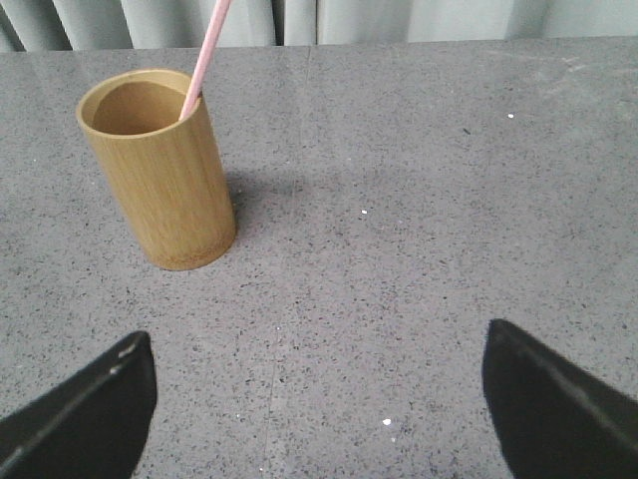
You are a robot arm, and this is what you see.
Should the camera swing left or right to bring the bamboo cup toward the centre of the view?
left
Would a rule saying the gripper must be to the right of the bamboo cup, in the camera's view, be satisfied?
yes
